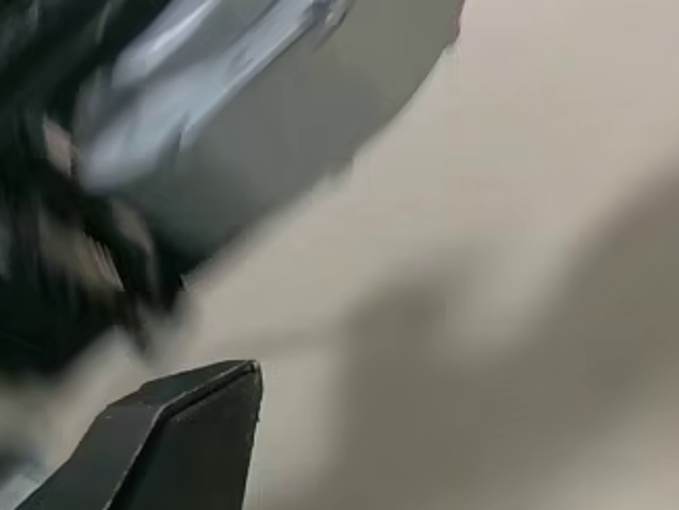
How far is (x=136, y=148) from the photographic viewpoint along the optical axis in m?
0.15

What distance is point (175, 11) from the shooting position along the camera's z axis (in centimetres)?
15.8

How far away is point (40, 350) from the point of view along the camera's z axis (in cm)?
18.5

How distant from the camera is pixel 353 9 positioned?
138 mm

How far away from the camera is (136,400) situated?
8.6cm

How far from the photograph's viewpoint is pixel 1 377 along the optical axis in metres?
0.19

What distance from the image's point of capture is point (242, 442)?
0.10 meters

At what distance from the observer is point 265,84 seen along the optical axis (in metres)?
0.14

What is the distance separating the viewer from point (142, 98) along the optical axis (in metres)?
0.16
